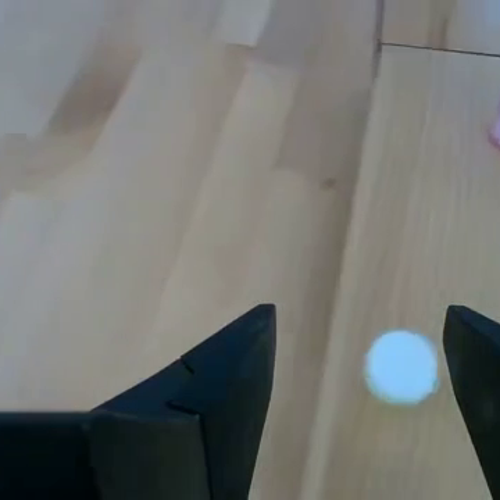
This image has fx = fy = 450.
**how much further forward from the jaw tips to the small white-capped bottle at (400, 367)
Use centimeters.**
4.7

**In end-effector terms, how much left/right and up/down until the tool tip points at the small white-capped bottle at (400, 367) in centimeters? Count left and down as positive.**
(-2.0, 4.2)

